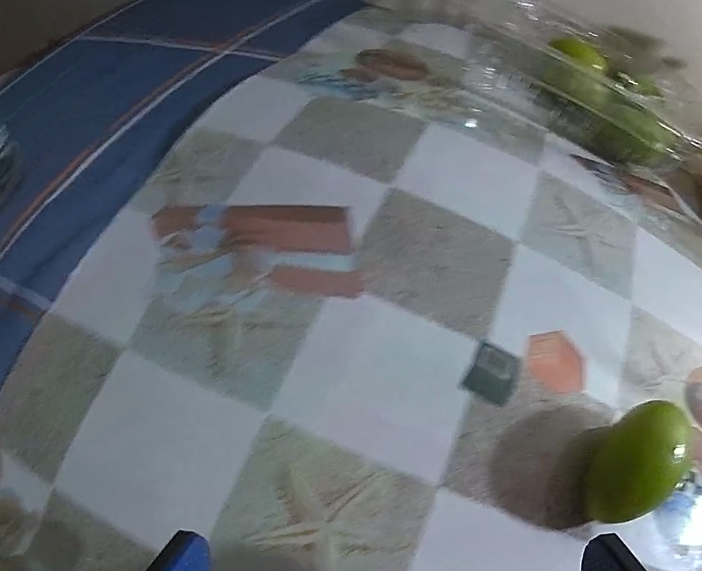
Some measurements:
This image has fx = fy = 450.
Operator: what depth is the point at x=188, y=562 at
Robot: Looks like 8.6 centimeters.
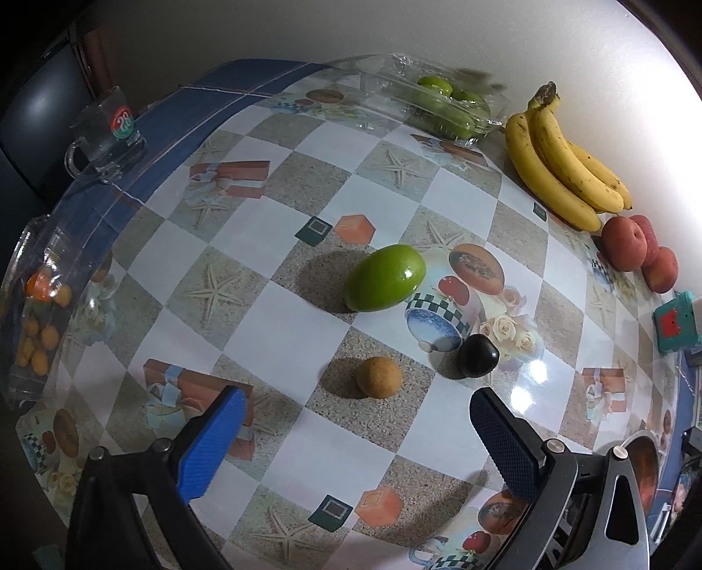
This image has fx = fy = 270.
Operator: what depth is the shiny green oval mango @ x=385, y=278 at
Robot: Looks like 16.0 centimeters.
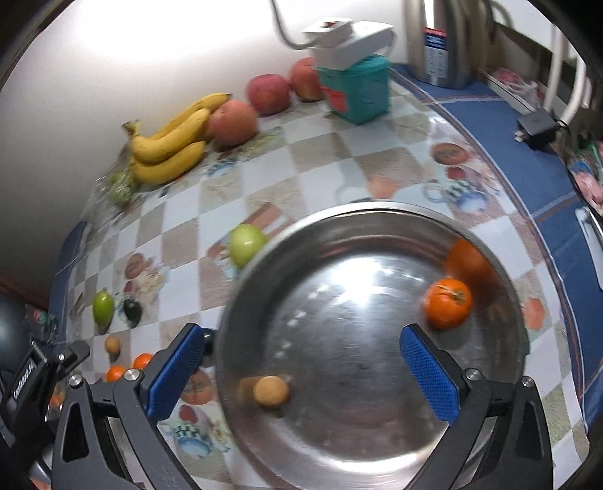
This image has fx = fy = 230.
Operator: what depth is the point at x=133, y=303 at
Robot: Looks like 23.3 centimeters.
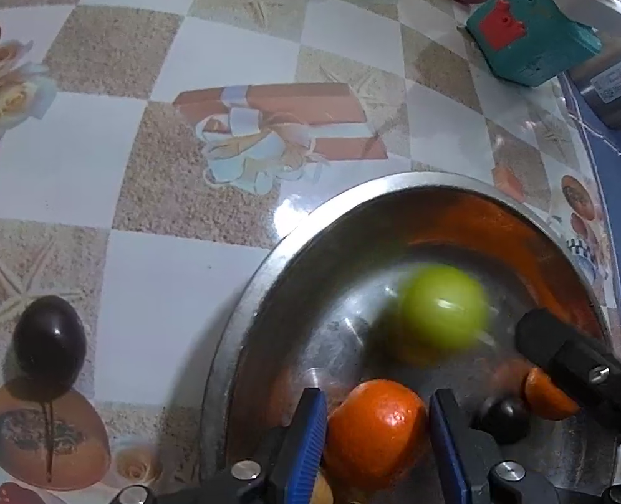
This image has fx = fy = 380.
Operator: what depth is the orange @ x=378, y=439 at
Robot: Looks like 10.3 centimeters.
